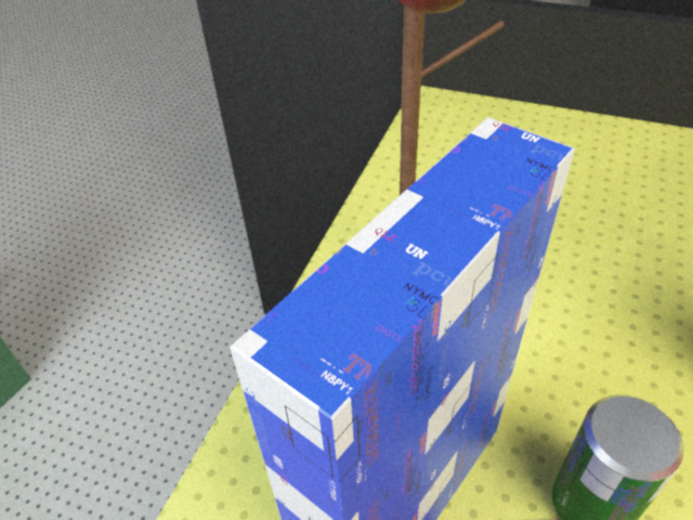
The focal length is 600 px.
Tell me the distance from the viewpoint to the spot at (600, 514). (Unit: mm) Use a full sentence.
The spot at (600, 514) has a depth from the camera of 446 millimeters.
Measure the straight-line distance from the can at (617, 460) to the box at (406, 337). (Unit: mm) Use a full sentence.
Measured point to point, the can at (617, 460) and the box at (406, 337) are 248 millimeters apart.
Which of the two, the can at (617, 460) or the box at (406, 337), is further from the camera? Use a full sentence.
Of the can at (617, 460) and the box at (406, 337), the one sitting further away is the can.
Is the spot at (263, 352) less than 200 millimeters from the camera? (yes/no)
No
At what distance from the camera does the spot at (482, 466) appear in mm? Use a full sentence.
Looking through the camera, the spot at (482, 466) is about 534 millimeters away.
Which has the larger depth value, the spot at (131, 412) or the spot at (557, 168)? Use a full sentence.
Of the spot at (131, 412) and the spot at (557, 168), the one farther from the camera is the spot at (131, 412).
